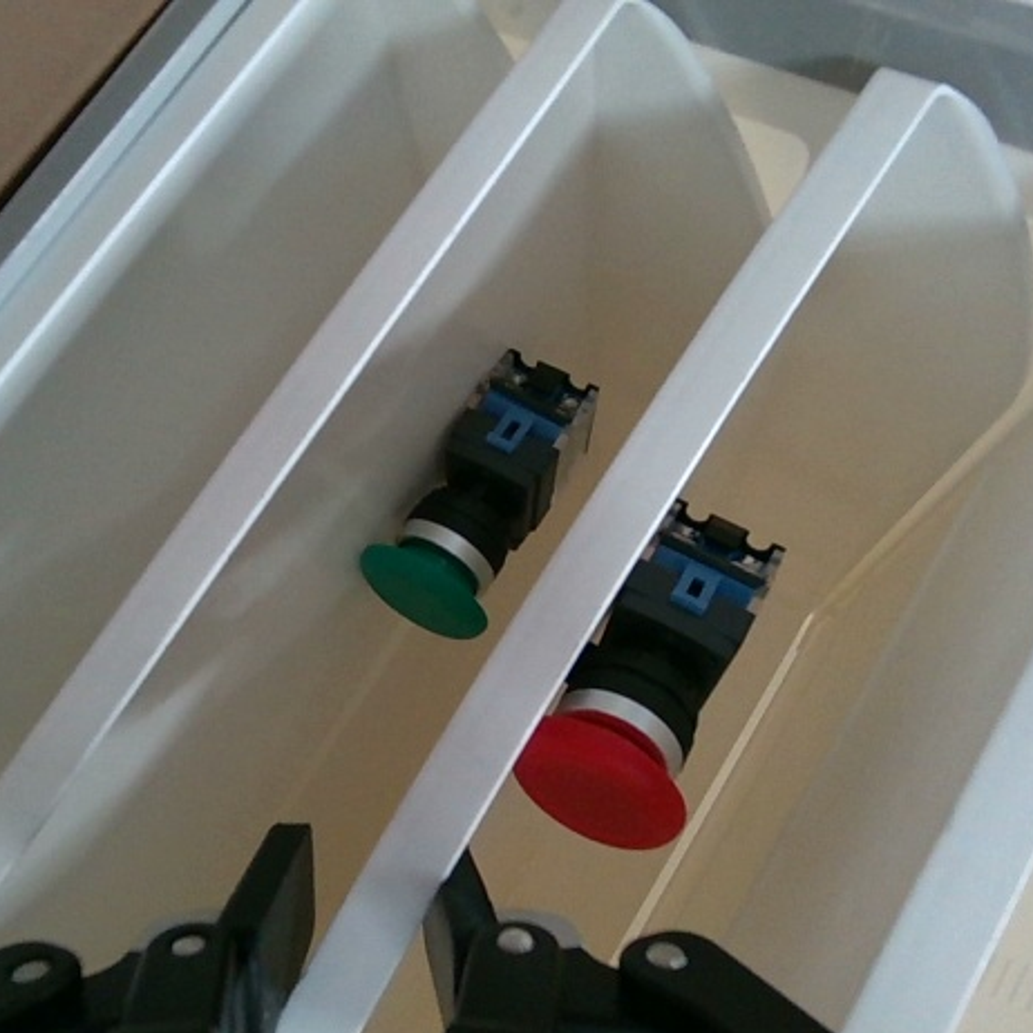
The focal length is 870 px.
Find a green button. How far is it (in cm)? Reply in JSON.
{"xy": [419, 580], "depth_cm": 22.9}
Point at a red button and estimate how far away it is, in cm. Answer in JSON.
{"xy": [586, 765], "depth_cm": 18.9}
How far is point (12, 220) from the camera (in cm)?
17.9
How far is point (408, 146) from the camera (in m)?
0.252
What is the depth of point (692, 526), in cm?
21.5
